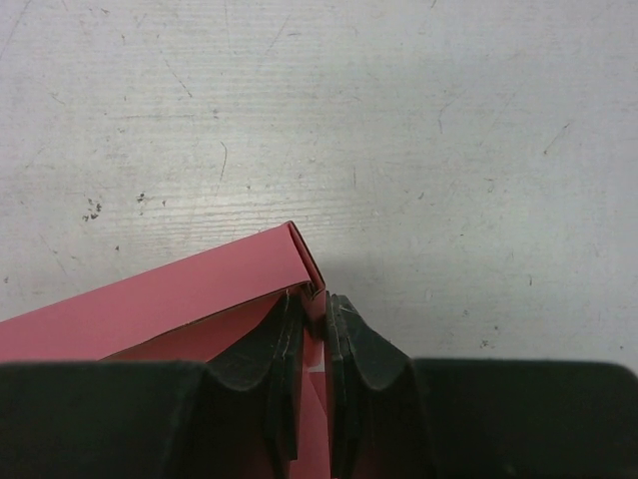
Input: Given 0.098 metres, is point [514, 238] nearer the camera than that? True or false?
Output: False.
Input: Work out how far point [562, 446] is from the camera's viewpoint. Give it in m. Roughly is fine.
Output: 0.03 metres.
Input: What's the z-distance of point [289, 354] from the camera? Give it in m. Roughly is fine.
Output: 0.09 metres.
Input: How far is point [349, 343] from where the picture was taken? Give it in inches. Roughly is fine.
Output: 4 inches.
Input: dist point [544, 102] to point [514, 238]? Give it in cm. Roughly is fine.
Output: 7 centimetres.
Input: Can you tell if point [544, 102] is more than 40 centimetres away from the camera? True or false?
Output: False.
